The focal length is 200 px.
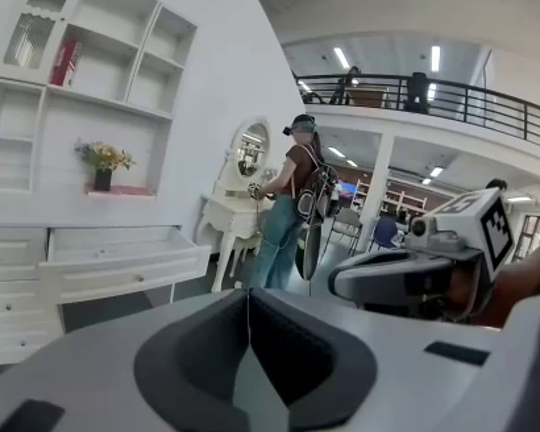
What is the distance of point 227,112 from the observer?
156.7cm

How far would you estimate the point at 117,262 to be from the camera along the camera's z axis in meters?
0.51

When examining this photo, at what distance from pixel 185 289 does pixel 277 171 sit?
1.56 m

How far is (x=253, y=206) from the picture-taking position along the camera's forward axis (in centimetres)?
168.8

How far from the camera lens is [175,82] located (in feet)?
3.19

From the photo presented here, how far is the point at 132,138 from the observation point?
1.05 meters

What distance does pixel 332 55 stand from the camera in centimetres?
455.4

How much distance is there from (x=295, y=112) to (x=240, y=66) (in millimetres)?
1072

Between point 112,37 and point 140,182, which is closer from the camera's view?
point 112,37

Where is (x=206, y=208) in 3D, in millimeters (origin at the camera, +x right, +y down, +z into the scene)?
(-550, -58, 1656)

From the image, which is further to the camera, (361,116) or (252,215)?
(361,116)

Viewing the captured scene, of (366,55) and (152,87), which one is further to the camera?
(366,55)

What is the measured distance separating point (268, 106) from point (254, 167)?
2.270 ft

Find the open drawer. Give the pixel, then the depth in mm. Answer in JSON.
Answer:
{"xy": [125, 249], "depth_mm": 725}

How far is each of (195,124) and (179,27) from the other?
2.327 feet

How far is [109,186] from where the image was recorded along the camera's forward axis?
905 mm

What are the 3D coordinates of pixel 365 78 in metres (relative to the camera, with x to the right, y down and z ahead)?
(2.278, -3.096, 3.773)

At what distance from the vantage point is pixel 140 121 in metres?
1.05
